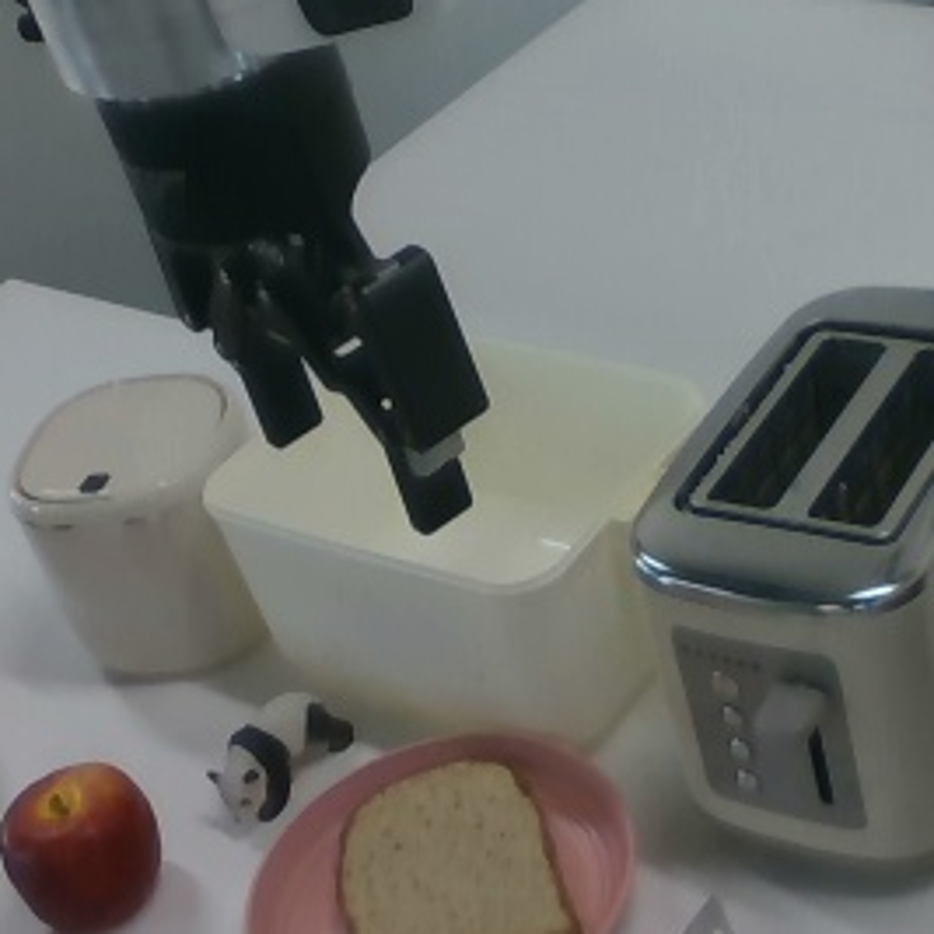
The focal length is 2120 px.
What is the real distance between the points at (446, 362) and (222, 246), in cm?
7.6
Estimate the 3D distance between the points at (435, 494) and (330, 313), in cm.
6.9
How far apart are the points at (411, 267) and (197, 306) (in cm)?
13.5
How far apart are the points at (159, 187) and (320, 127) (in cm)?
5.1
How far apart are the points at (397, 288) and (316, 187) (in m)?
0.040
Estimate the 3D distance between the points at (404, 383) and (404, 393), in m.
0.003
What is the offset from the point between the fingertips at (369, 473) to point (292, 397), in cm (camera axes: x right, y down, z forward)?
-2.9, -2.6, 2.4
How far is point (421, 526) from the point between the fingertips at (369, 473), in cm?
5.0
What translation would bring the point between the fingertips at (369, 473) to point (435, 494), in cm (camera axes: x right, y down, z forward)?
2.6, 0.4, -5.4
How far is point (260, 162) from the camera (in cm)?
62.7
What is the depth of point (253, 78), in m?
0.644
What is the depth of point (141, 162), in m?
0.636
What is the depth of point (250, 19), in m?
0.596
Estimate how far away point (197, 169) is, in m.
0.627
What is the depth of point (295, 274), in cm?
65.7
